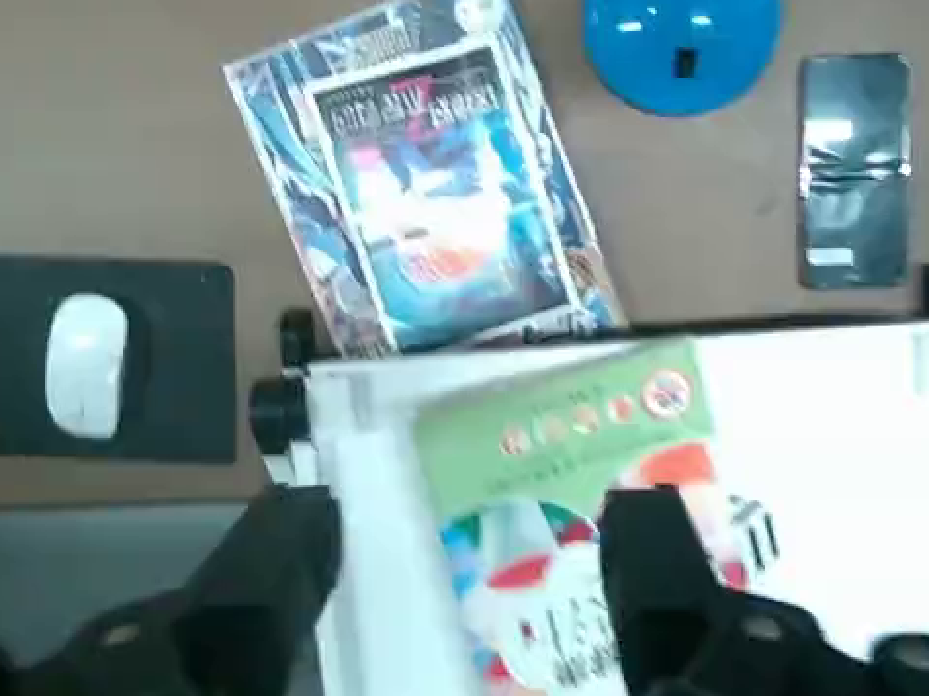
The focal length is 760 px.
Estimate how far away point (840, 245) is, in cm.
54.7
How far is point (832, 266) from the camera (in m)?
0.548
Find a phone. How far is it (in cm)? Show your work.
Position in the image: (855, 173)
Endpoints: (855, 55), (855, 288)
Apparent size = 288 - 55 = 233 px
Real size ≈ 16.6 cm
Distance = focal length × real size / apparent size = 760 × 16.6 / 233 = 54.1 cm
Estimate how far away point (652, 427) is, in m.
0.440
